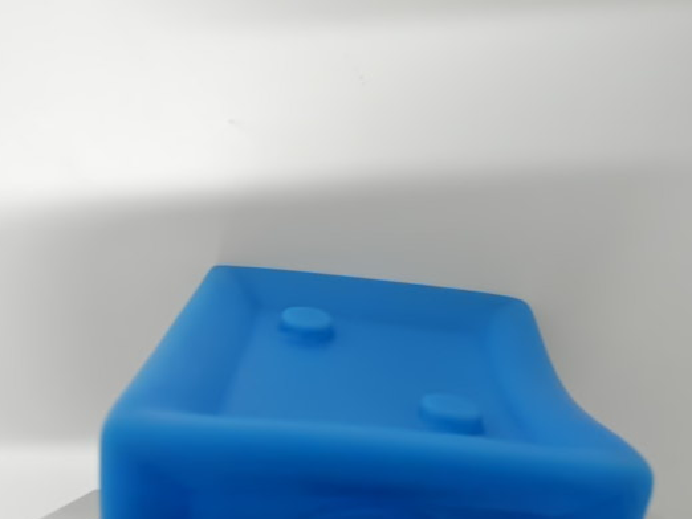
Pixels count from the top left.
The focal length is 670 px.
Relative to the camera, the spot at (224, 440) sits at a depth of 6.7 centimeters.
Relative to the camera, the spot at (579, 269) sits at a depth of 11.1 centimeters.
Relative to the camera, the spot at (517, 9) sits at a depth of 10.1 centimeters.
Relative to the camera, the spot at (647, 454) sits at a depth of 11.9 centimeters.
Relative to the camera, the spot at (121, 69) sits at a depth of 10.6 centimeters.
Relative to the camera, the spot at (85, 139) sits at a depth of 10.9 centimeters.
